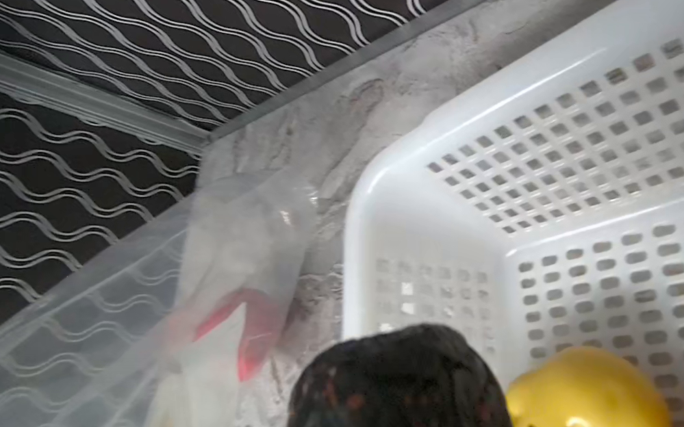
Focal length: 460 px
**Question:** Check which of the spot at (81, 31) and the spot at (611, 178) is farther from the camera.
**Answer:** The spot at (81, 31), it's more distant.

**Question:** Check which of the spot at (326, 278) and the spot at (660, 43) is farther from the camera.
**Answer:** The spot at (326, 278), it's more distant.

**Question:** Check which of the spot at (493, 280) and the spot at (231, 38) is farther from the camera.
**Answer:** The spot at (231, 38), it's more distant.

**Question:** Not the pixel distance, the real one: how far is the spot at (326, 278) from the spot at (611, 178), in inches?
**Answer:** It's about 11 inches.

